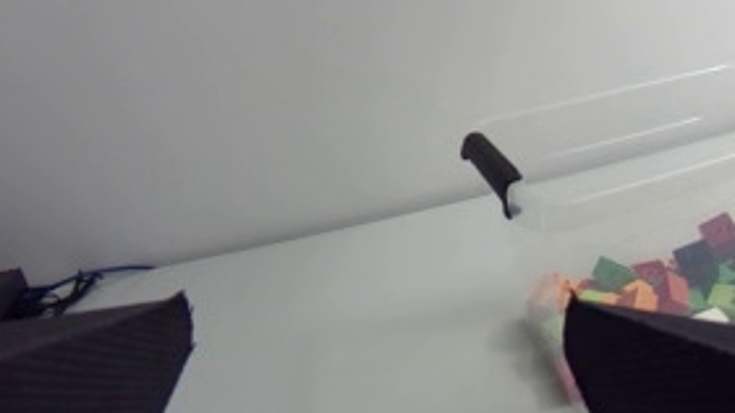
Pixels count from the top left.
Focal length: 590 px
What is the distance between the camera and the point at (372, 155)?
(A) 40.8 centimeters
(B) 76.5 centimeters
B
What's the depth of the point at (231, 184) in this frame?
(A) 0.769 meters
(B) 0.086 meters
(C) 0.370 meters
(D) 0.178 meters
A
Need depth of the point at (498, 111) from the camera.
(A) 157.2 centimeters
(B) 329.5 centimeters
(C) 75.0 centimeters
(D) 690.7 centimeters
C
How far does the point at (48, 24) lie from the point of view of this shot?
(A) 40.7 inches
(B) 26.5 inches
B
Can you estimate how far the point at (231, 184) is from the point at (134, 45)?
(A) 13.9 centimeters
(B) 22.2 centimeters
B
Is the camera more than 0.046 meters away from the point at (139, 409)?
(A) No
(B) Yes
B
